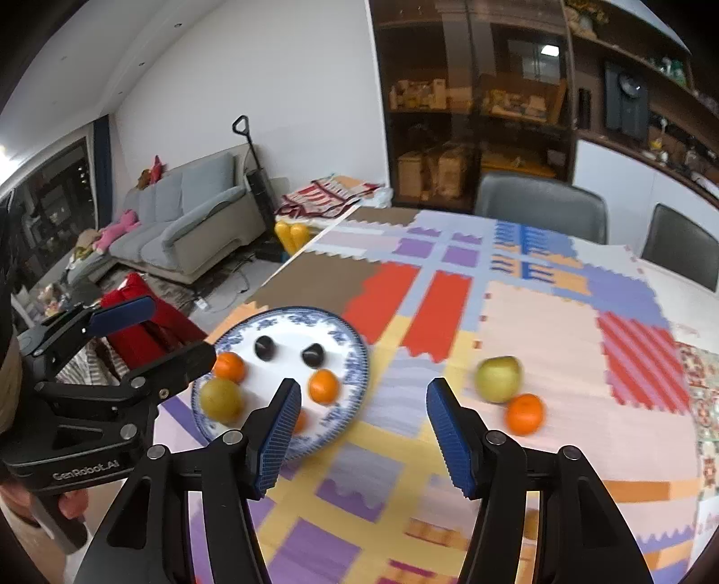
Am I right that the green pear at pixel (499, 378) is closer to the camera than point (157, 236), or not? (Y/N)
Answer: Y
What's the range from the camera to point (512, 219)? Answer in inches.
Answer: 23.2 inches
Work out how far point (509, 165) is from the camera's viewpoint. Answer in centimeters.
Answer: 100.1 centimeters
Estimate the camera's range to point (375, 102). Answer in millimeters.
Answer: 1256 millimeters
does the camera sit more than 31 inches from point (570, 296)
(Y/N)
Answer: N
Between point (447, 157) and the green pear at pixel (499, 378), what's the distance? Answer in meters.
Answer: 1.241 meters
